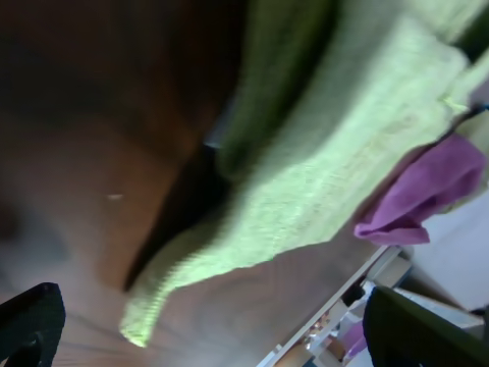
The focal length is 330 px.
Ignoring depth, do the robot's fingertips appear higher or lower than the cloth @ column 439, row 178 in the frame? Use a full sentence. In the frame, the robot's fingertips appear lower than the cloth @ column 439, row 178.
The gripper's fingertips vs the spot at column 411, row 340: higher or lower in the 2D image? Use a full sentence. In the 2D image, the gripper's fingertips appear higher than the spot at column 411, row 340.
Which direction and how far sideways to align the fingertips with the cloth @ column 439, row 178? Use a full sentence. The lateral move that lines the hand up with the cloth @ column 439, row 178 is 0.293 metres to the right.
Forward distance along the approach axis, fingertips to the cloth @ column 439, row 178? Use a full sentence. Along where the gripper points, the separation between its tips and the cloth @ column 439, row 178 is 0.309 metres.
